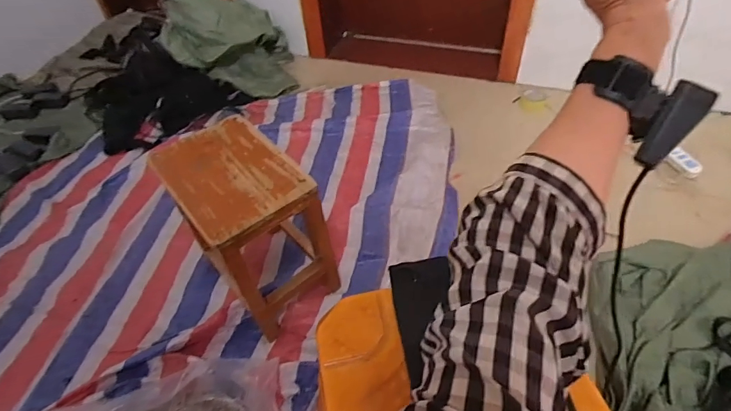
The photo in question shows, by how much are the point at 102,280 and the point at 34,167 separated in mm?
956

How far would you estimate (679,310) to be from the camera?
3.284ft

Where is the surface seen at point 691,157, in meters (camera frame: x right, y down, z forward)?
(1.053, -0.154, 1.355)

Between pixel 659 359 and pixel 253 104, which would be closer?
pixel 659 359

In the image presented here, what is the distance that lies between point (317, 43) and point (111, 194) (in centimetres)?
120.0

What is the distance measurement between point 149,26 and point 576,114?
2.27m

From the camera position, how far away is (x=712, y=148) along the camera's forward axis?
4.609ft

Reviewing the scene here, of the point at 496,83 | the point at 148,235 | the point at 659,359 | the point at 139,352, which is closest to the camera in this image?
the point at 659,359

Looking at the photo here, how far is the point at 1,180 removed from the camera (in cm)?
189.3

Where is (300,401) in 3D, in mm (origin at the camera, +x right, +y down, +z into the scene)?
(-145, 436, 936)

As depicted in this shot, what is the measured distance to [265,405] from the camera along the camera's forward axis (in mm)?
914

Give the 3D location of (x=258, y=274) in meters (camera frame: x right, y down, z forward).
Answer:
(-0.323, 0.209, 1.264)

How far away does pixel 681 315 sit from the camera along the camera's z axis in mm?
995

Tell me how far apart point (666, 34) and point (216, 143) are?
84.5 centimetres

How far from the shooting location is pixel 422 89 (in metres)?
1.79

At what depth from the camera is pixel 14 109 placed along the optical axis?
6.337 ft

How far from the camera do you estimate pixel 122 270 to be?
1500 mm

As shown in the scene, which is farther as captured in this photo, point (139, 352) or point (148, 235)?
point (148, 235)

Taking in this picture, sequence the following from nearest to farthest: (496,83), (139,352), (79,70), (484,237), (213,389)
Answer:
1. (484,237)
2. (213,389)
3. (139,352)
4. (496,83)
5. (79,70)

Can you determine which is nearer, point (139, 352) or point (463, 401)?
point (463, 401)

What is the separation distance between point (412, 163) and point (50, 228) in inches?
59.80

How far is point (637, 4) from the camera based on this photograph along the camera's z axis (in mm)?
333

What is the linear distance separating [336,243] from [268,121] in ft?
2.45
